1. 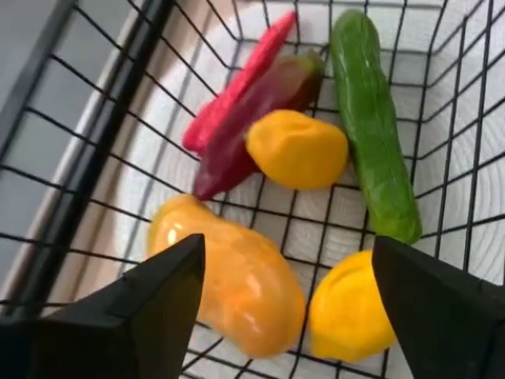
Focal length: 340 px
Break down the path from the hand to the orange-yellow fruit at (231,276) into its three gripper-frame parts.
About 3 cm to the left, 5 cm down and 6 cm forward.
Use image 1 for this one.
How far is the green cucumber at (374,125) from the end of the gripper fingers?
13 cm, roughly.
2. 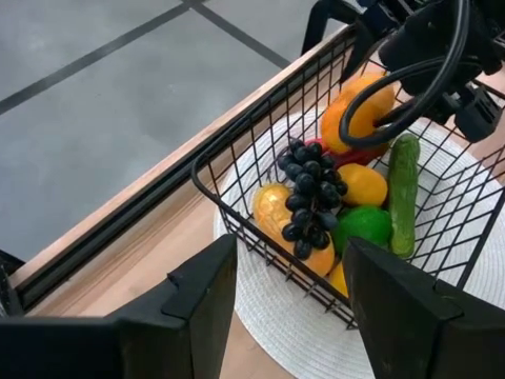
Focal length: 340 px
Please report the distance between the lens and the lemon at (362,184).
Somewhere near 37 cm.
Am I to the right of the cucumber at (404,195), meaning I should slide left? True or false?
false
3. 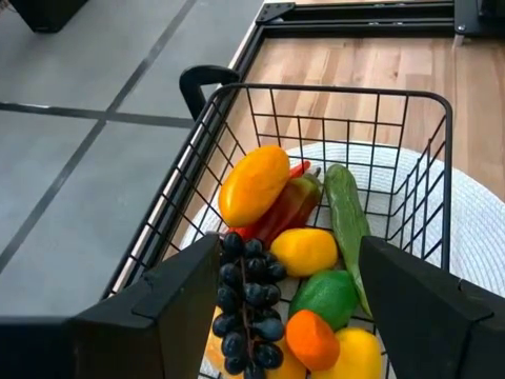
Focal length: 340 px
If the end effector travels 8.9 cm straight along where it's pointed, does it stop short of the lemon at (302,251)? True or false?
true
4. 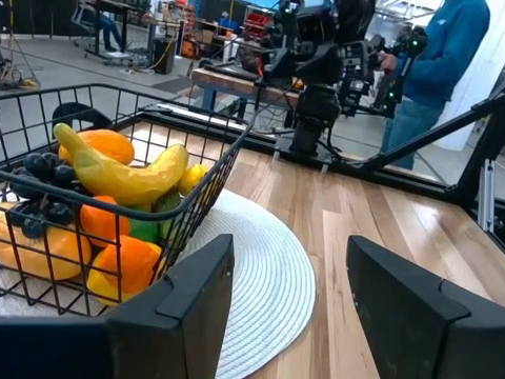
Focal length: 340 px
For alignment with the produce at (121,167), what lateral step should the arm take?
I'd say 15 cm to the left.
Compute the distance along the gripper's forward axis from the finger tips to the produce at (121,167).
22 cm from the fingertips.
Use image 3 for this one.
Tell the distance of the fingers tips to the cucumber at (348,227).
23 cm away.
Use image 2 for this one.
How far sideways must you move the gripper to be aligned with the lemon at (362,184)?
For the lemon at (362,184): 9 cm to the right.
